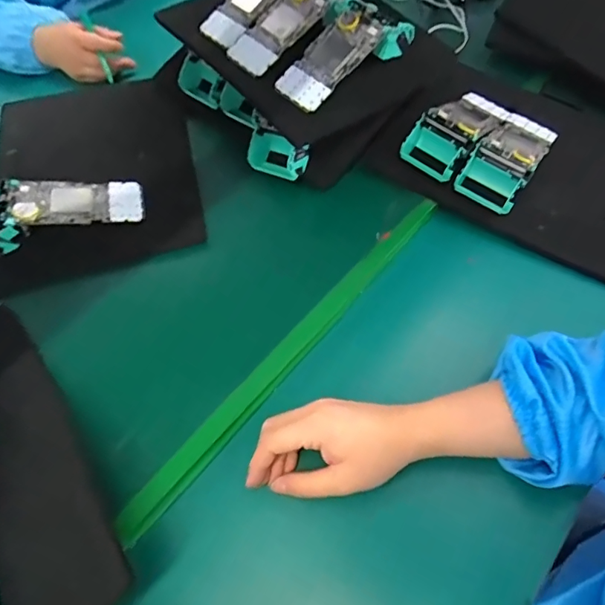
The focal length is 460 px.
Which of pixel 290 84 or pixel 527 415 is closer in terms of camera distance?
pixel 527 415

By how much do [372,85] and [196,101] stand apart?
26.0 cm

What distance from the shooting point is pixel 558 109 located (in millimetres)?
603

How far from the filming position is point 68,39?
28.76 inches

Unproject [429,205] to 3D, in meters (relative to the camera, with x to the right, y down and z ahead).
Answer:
(0.156, -0.117, 0.545)

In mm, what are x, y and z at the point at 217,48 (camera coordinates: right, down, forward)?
(-103, -319, 595)

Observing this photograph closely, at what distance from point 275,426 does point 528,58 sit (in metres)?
0.628

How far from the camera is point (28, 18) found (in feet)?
2.540

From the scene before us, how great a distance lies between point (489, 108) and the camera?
0.591 metres

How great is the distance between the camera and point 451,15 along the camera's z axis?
745mm

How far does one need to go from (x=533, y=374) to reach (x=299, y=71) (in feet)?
1.377

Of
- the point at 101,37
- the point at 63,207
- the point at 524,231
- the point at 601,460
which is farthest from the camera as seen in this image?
the point at 101,37

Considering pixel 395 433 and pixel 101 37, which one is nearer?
pixel 395 433

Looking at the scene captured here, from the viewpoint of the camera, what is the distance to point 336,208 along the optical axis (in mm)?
579

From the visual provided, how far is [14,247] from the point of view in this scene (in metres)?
0.557

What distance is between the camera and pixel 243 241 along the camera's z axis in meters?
0.570

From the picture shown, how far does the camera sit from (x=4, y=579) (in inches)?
13.19

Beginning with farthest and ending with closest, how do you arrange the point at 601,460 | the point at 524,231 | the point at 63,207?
the point at 63,207
the point at 524,231
the point at 601,460

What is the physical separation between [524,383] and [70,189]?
529 millimetres

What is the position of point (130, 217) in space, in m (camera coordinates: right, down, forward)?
(-0.196, -0.100, 0.564)

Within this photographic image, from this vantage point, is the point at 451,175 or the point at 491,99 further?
the point at 491,99

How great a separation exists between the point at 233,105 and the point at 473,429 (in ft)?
1.660

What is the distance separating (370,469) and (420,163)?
36.7cm
